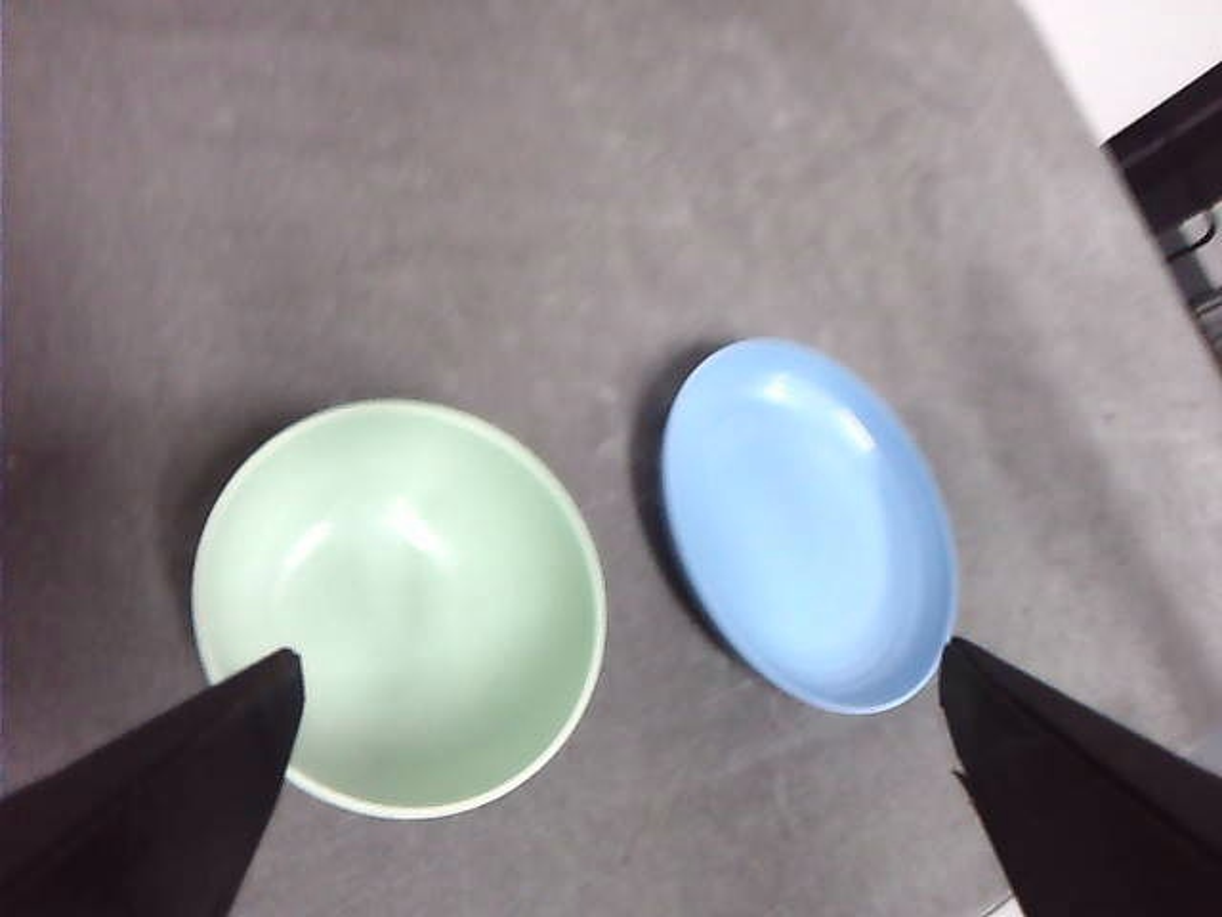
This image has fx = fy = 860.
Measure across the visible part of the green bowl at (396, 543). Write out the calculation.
Actual size: about 14.2 cm
Edge pixels: (273, 440), (535, 771)
Apparent size = sqrt((535 - 273)^2 + (771 - 440)^2) = 422 px
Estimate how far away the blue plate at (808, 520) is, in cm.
43.4
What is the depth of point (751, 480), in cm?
46.2
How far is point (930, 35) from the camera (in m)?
0.831
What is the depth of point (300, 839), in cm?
29.0
